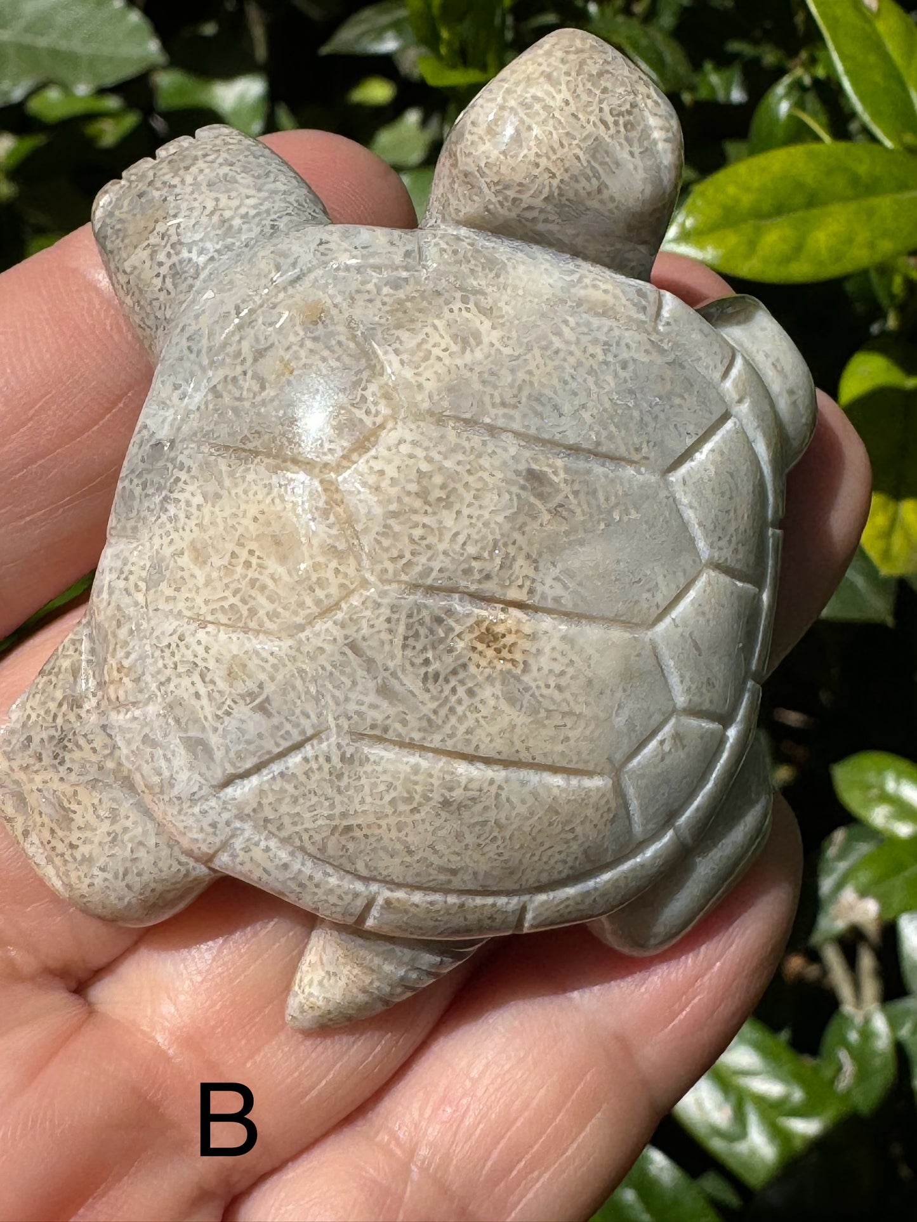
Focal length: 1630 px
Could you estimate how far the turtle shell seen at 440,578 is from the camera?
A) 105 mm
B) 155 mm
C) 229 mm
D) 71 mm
A)
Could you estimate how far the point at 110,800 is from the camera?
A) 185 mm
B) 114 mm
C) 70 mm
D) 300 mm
B)
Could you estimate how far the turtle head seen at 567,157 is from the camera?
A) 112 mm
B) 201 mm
A)
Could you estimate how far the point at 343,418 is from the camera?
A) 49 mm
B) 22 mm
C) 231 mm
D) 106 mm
D)
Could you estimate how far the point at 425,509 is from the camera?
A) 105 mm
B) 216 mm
A)
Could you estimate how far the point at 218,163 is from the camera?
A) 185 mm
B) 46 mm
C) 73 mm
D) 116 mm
D)
